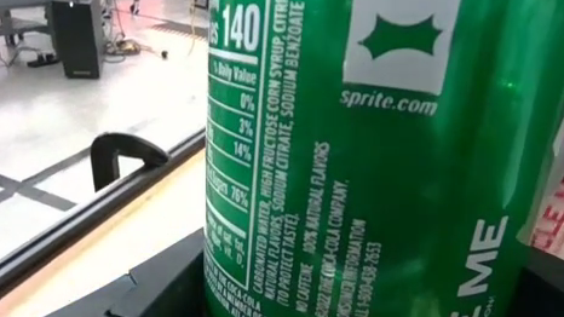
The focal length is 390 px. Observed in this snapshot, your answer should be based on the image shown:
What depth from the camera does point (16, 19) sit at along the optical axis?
3.345m

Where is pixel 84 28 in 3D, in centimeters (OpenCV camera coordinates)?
(-145.7, -95.9, 300.6)

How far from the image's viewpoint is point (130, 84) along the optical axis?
10.399 feet

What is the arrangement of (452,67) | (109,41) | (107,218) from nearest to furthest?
(452,67), (107,218), (109,41)

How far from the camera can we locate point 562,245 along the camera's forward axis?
0.109m

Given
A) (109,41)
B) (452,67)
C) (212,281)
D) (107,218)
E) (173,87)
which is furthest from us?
(109,41)

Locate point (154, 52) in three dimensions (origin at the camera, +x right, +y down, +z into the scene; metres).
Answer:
(-1.229, -1.022, 3.905)

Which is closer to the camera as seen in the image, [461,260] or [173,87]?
[461,260]

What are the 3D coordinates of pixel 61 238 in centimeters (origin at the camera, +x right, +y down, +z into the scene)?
(-20.5, 7.5, 37.3)

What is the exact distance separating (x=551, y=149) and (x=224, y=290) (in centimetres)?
6.1

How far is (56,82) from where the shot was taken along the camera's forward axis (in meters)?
3.013

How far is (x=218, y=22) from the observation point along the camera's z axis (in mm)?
64

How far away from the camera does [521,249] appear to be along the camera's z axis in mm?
65

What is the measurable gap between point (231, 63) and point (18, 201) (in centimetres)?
205.0

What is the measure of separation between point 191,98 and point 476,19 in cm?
309.7

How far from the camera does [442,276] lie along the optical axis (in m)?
0.060

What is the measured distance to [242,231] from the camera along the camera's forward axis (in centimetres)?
6.5

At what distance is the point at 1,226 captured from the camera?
160.2 cm

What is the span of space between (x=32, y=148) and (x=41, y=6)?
5.203ft

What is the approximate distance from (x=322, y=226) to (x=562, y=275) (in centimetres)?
4.8

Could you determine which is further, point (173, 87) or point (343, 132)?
point (173, 87)

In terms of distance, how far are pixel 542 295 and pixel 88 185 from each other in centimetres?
208.5

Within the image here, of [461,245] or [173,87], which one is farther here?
[173,87]
